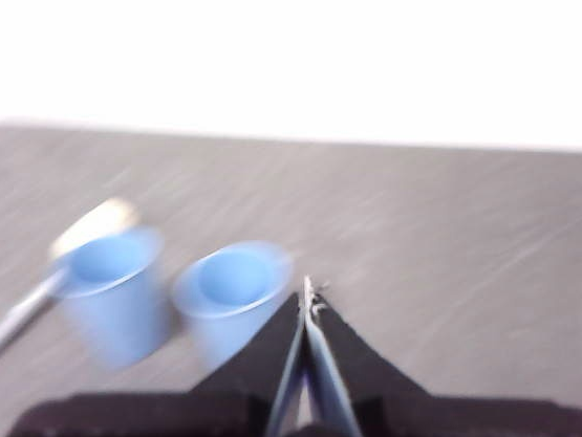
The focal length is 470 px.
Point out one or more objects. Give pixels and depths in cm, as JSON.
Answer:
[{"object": "brush", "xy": [48, 283], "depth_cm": 56.5}]

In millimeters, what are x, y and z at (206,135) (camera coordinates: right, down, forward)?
(-156, -152, 873)

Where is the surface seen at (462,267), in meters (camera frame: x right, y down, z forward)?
(0.192, 0.055, 0.524)

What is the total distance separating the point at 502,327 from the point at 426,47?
435mm

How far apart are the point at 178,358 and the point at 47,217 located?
354mm

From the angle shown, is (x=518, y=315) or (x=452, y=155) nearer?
(x=518, y=315)

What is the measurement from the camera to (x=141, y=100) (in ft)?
2.995

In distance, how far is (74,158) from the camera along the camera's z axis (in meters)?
0.834

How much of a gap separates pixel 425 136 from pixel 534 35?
21.4 centimetres

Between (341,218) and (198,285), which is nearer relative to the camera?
(198,285)

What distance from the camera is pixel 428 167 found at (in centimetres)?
70.7

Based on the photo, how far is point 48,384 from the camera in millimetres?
453

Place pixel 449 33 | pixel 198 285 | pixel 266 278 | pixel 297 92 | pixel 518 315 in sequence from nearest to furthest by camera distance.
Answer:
pixel 198 285 < pixel 266 278 < pixel 518 315 < pixel 449 33 < pixel 297 92

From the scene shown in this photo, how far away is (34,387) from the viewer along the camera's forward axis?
45.1 cm

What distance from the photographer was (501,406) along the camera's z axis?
5.7cm

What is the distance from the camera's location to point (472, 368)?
0.419m

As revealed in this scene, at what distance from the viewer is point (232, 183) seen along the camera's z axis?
72.1cm

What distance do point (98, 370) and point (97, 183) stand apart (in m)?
0.375
